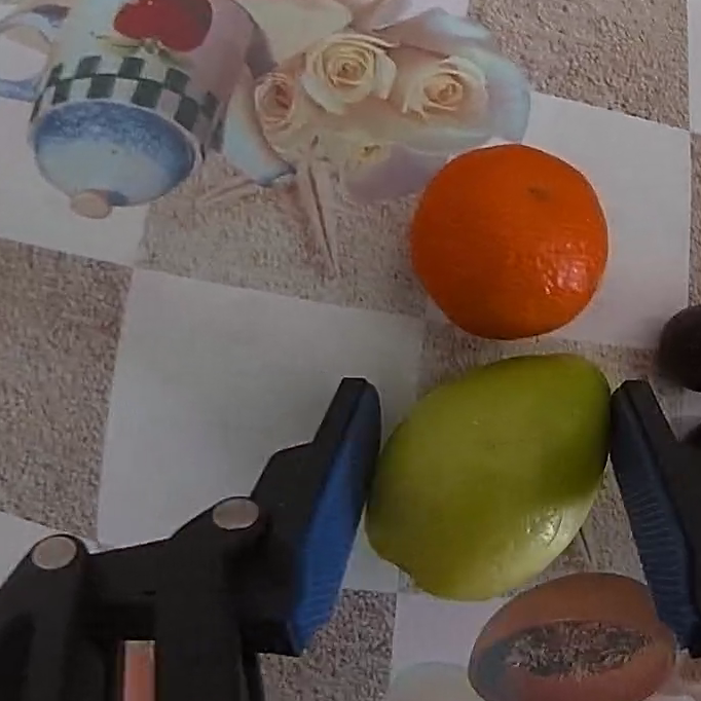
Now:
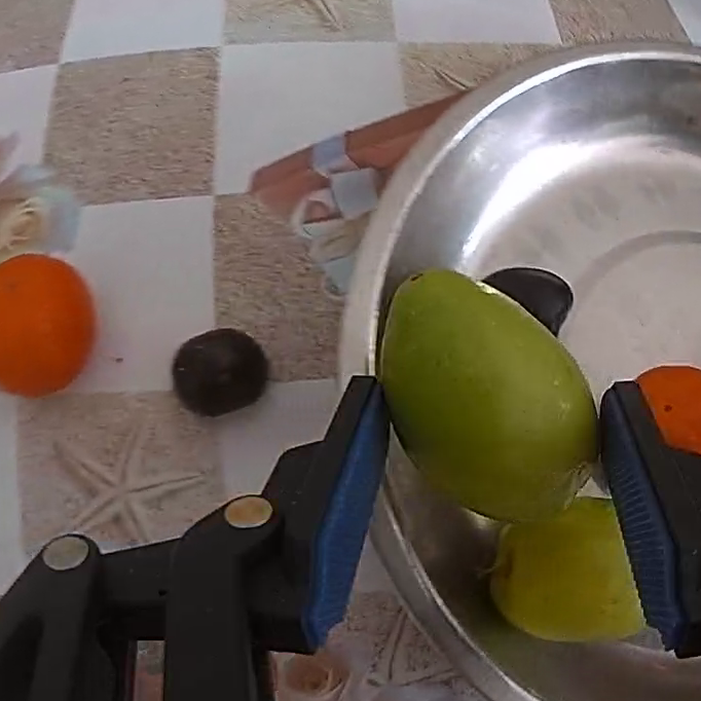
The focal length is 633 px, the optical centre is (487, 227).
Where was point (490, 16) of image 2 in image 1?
out of view
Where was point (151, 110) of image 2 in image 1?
[613, 4]
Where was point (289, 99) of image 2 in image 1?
out of view
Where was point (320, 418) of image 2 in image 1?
out of view
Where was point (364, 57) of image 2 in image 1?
out of view
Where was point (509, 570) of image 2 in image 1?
out of view
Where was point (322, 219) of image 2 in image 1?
out of view
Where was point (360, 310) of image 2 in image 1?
out of view
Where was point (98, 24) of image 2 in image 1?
out of view
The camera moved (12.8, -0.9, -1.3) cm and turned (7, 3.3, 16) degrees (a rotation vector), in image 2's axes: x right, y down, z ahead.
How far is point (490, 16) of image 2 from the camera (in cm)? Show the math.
Match in image 1: out of view, so can't triangulate
Estimated depth ≈ 24.7 cm
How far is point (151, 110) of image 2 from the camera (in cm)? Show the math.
Match in image 1: (613, 4)
Lens distortion: too large to triangulate
Estimated depth ≈ 19.6 cm
